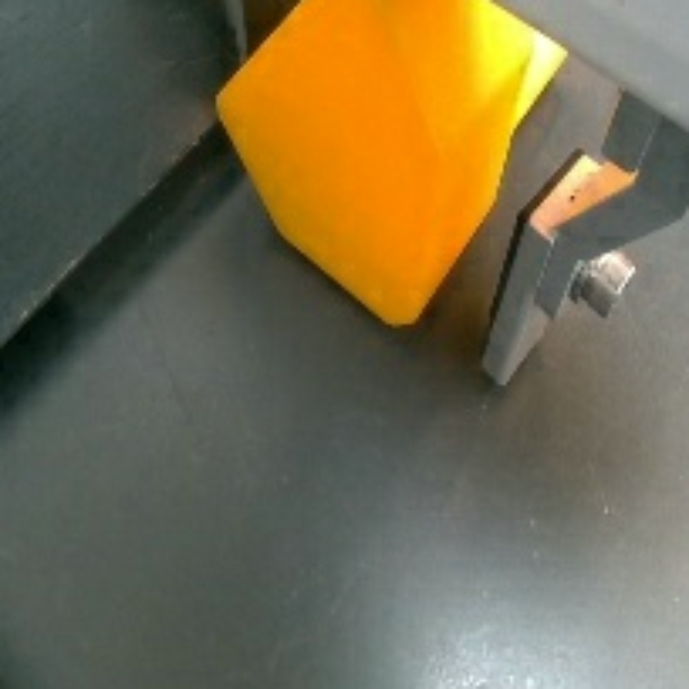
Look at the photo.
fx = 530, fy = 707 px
| the spot at pixel 511,75 camera distance (centimeters) | 11.1 |
| Euclidean the spot at pixel 471,130–the spot at pixel 501,25 (centimeters) | 1.8 |
| the spot at pixel 501,25 distance to camera (centimeters) | 10.7 |
| the spot at pixel 471,130 distance from lens (centimeters) | 10.7 |
| range delta the spot at pixel 157,417 minus the spot at pixel 265,673 (centimeters) | 2.2 |
| measured distance the spot at pixel 265,673 to the spot at pixel 157,417 (centimeters) | 5.2 |
| the spot at pixel 538,477 camera depth (centimeters) | 12.3 |
